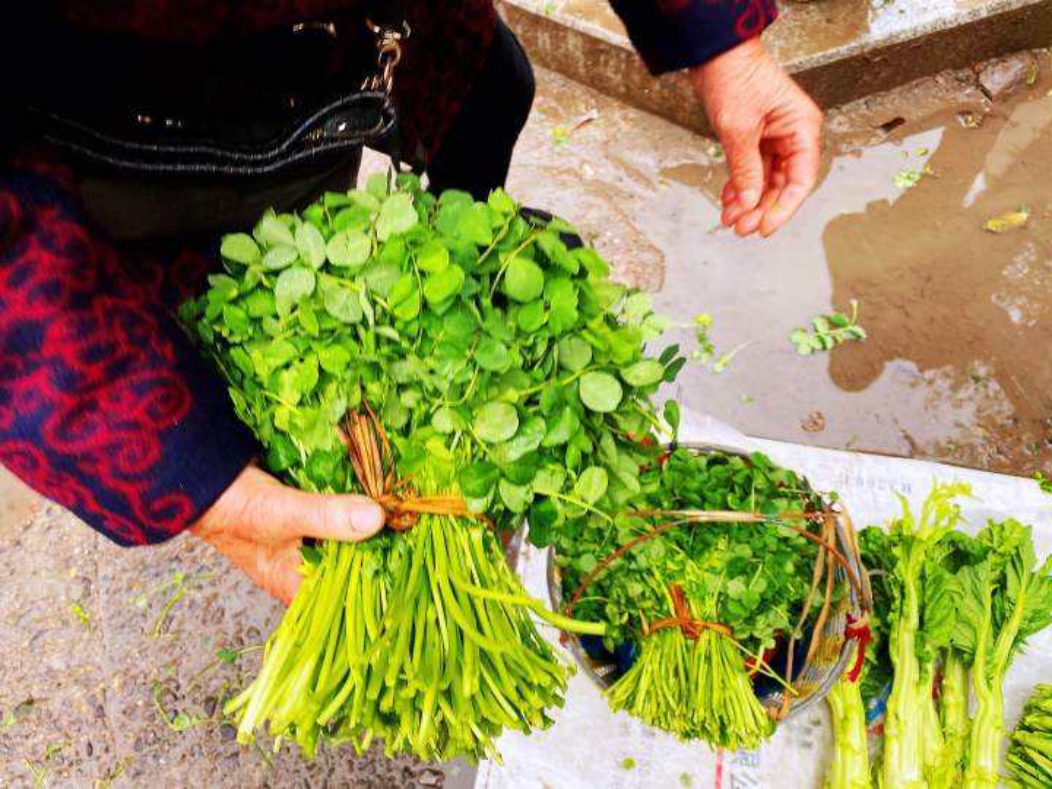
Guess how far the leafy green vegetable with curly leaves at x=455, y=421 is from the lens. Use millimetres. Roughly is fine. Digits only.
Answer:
437
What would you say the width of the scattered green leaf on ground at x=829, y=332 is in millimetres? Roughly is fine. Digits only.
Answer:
35
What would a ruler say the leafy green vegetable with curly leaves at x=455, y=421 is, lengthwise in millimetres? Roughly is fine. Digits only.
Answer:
269
